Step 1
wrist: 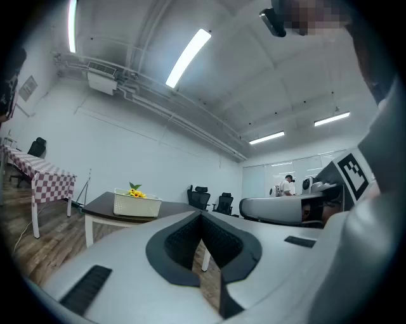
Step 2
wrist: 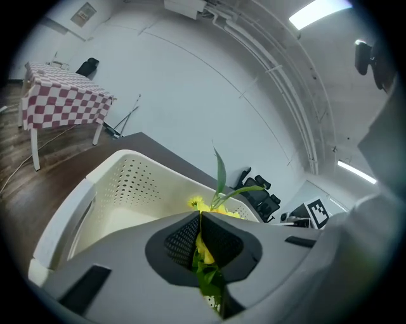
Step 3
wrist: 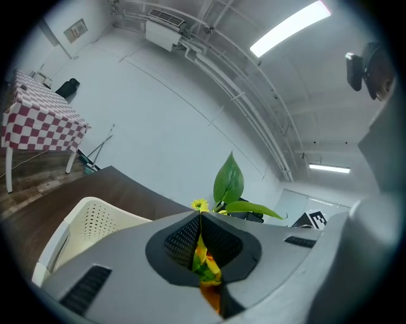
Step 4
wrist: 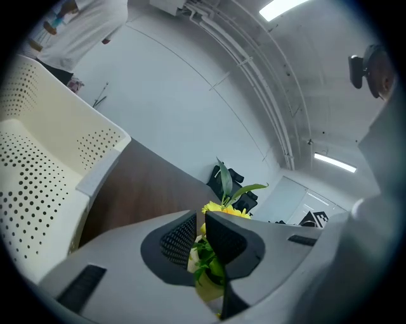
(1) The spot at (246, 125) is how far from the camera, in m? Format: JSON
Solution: {"result_m": 2.07}
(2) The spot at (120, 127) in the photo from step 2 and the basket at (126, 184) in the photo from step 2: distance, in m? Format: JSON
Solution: {"result_m": 2.03}
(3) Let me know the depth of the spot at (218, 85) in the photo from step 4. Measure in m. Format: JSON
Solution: {"result_m": 1.58}
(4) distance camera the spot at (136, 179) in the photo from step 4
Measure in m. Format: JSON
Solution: {"result_m": 0.28}
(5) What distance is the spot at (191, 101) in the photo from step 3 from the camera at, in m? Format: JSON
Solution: {"result_m": 1.77}
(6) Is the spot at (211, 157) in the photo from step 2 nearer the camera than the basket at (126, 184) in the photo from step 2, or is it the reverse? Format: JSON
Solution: {"result": "basket at (126, 184) in the photo from step 2"}
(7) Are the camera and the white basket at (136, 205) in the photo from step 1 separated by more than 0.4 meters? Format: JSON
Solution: {"result": true}
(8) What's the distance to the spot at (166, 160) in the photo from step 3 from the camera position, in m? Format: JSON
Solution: {"result_m": 1.70}
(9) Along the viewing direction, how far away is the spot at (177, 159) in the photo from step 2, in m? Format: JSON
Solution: {"result_m": 0.63}
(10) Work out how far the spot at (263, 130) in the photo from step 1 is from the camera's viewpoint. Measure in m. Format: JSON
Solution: {"result_m": 3.47}
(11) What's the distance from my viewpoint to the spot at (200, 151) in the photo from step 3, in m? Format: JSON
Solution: {"result_m": 1.93}
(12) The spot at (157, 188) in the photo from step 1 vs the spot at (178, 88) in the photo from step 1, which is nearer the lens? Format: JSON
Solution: {"result": "spot at (178, 88) in the photo from step 1"}
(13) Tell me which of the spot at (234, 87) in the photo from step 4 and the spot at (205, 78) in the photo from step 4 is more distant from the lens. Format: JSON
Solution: {"result": "spot at (234, 87) in the photo from step 4"}
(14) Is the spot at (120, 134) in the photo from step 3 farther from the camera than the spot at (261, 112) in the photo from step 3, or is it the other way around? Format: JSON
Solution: {"result": "spot at (261, 112) in the photo from step 3"}
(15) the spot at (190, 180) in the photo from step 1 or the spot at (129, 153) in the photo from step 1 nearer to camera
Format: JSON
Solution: {"result": "spot at (129, 153) in the photo from step 1"}
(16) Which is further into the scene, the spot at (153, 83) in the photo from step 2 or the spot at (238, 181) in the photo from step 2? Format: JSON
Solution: {"result": "spot at (238, 181) in the photo from step 2"}
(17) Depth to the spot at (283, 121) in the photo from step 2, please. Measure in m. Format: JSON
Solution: {"result_m": 1.84}
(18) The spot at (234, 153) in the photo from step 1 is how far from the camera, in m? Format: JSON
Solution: {"result_m": 3.86}
